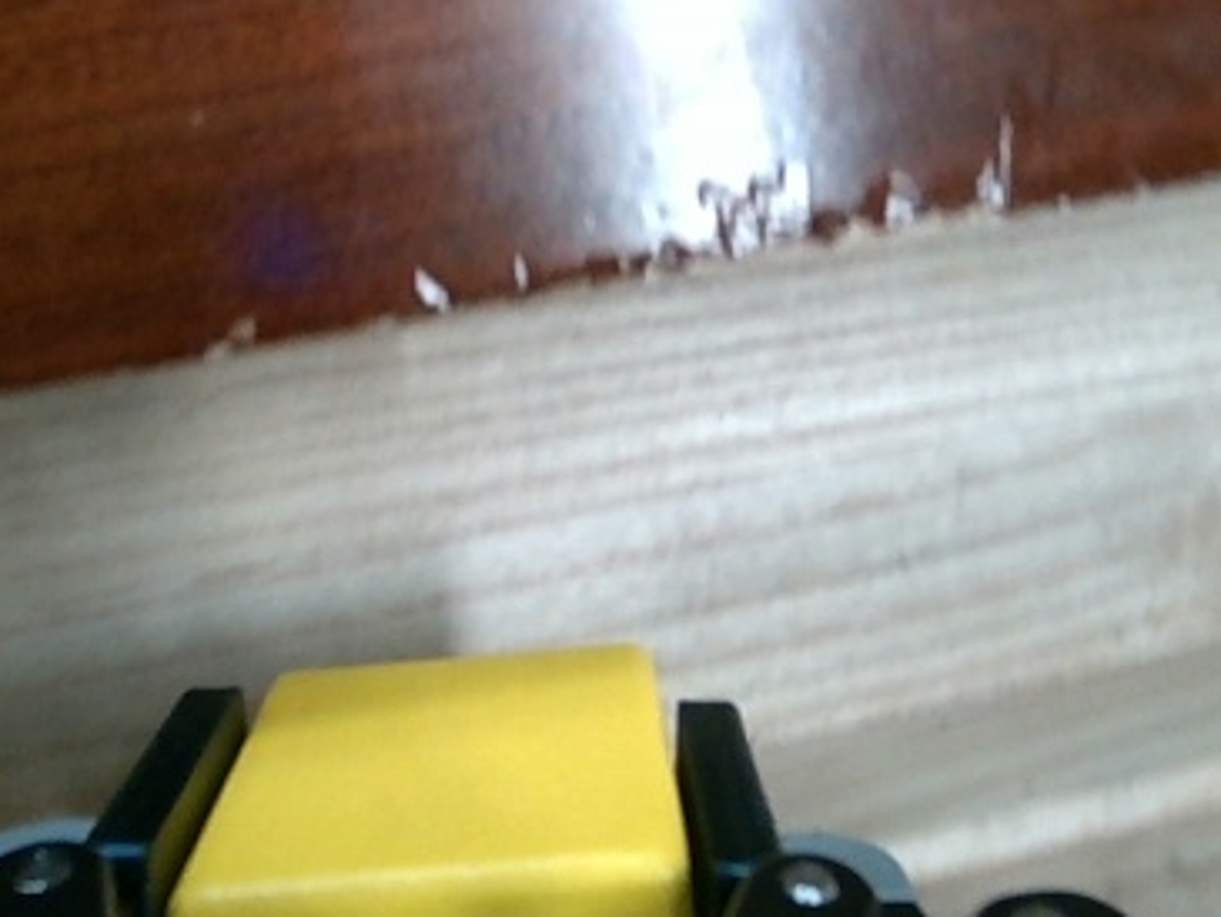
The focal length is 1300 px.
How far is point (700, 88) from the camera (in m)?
0.148
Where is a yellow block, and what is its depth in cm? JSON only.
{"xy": [439, 841], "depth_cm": 12.5}
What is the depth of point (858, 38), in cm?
15.1
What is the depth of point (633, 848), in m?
0.122
